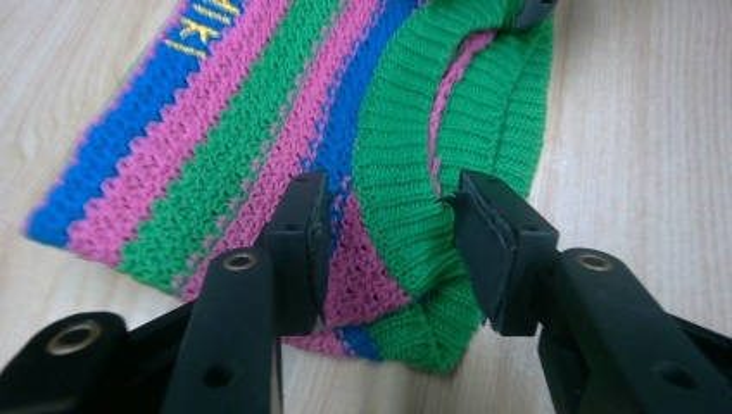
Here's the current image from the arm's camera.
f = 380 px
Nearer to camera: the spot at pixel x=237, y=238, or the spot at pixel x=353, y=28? The spot at pixel x=237, y=238
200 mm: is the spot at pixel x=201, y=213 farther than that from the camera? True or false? False
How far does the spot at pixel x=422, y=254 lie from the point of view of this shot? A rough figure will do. 99 mm
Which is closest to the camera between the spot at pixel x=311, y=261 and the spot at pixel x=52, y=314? The spot at pixel x=311, y=261
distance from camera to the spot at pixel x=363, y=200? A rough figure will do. 104 mm
